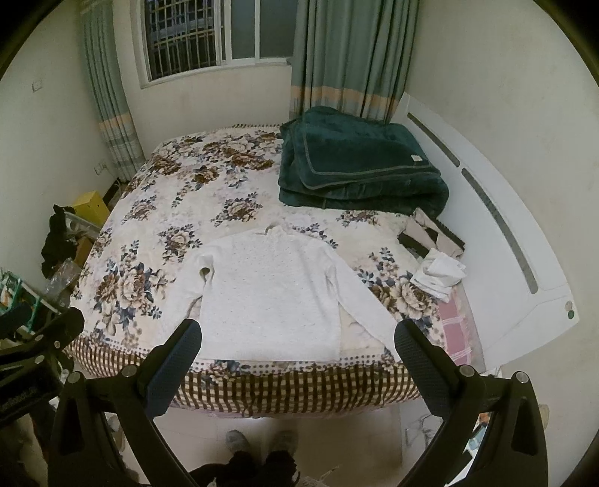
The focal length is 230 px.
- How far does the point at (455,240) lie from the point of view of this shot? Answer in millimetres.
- 843 mm
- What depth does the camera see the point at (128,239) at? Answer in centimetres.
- 88.2 cm
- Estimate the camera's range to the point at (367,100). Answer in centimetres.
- 139.0 cm
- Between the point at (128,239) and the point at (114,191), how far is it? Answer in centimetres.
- 152.6 cm
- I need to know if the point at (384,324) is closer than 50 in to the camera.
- yes
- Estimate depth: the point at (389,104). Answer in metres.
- 1.391 m
